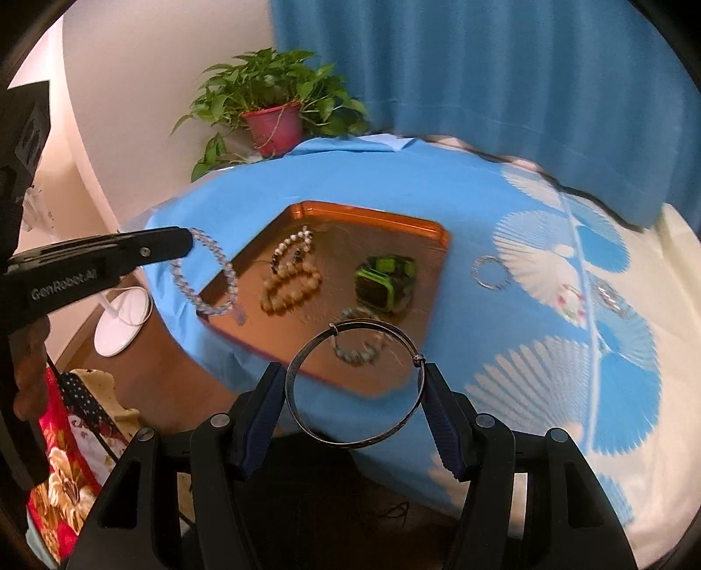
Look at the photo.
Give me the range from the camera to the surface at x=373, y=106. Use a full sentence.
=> In this image, the depth of the surface at x=373, y=106 is roughly 0.562 meters.
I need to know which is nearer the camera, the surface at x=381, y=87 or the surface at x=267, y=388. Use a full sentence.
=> In the comparison between the surface at x=381, y=87 and the surface at x=267, y=388, the closer to the camera is the surface at x=267, y=388.
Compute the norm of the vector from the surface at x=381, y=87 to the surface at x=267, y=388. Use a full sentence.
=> The surface at x=381, y=87 and the surface at x=267, y=388 sit about 0.717 meters from each other.
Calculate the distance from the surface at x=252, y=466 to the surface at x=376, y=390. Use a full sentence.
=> The straight-line distance between the surface at x=252, y=466 and the surface at x=376, y=390 is 0.161 meters.
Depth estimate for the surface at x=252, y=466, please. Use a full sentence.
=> From the viewpoint of this photo, the surface at x=252, y=466 is 0.066 meters away.
